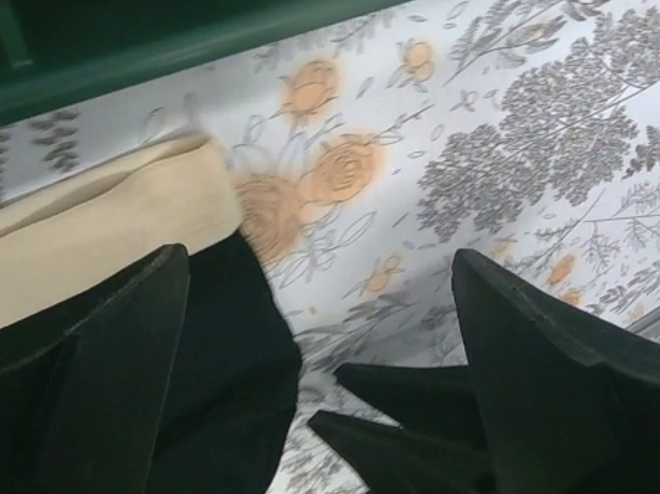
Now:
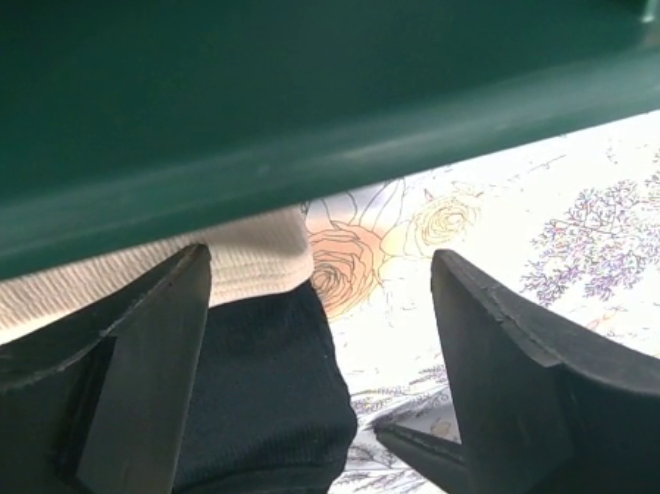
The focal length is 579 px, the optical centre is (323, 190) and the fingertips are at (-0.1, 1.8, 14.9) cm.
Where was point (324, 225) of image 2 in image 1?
[246, 178]
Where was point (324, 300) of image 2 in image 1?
[254, 246]
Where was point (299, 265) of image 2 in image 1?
[230, 216]
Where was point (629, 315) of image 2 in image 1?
[519, 245]
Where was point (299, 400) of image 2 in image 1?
[248, 343]
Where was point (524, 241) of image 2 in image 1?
[412, 183]
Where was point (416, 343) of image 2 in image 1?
[341, 282]
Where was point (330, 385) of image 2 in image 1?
[274, 328]
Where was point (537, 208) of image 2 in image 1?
[417, 153]
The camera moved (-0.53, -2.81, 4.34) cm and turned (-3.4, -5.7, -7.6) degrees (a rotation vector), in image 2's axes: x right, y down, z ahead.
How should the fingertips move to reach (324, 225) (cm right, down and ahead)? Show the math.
In image 1: (246, 178)
Lens distortion: small
With the camera's turn undone = (246, 178) rotated by (3.4, 5.7, 7.6) degrees = (308, 138)
Disparity in y = 138 − 225 = -87 px
Pixels from centre = 138 − 190 = -52 px
Depth = (focal length × move down − pixels from centre × move ahead) / disparity = (579 × (-2.81) − (-52) × 4.34) / (-87) = (-1626.99 − (-225.68)) / (-87) = -1401.31 / (-87) = 16.1 cm
Right of the camera = (x − centre x) × depth / focal length = (324 − 323) × 16.1 / 579 = 0.0 cm
Down from the camera = (y − centre y) × depth / focal length = (225 − 190) × 16.1 / 579 = 1.0 cm
Offset = (right, down, depth) − fingertips = (0.0, 1.0, 16.1) − (-0.1, 1.8, 14.9) = (0.1, -0.8, 1.2) cm
Would the fingertips close on that exact spot? maybe
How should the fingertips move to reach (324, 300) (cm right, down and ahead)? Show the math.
In image 1: (254, 246)
Lens distortion: small
With the camera's turn undone = (254, 246) rotated by (3.4, 5.7, 7.6) degrees = (307, 206)
Disparity in y = 206 − 300 = -94 px
Pixels from centre = 206 − 190 = 16 px
Depth = (focal length × move down − pixels from centre × move ahead) / disparity = (579 × (-2.81) − 16 × 4.34) / (-94) = (-1626.99 − 69.44) / (-94) = -1696.43 / (-94) = 18.0 cm
Right of the camera = (x − centre x) × depth / focal length = (324 − 323) × 18.0 / 579 = 0.0 cm
Down from the camera = (y − centre y) × depth / focal length = (300 − 190) × 18.0 / 579 = 3.4 cm
Offset = (right, down, depth) − fingertips = (0.0, 3.4, 18.0) − (-0.1, 1.8, 14.9) = (0.1, 1.6, 3.1) cm
Would the fingertips close on that exact spot? no
